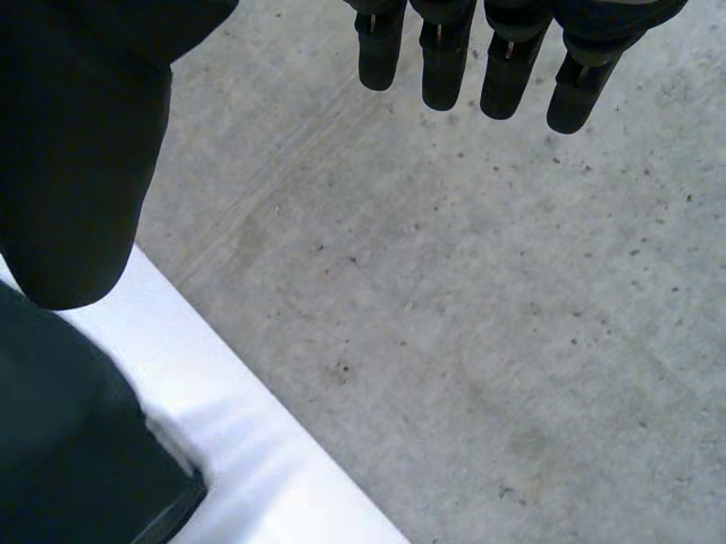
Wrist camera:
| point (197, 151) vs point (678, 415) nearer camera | point (678, 415) |
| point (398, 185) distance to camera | 0.490 m |
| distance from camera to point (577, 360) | 0.444 m |
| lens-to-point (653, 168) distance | 0.448 m |
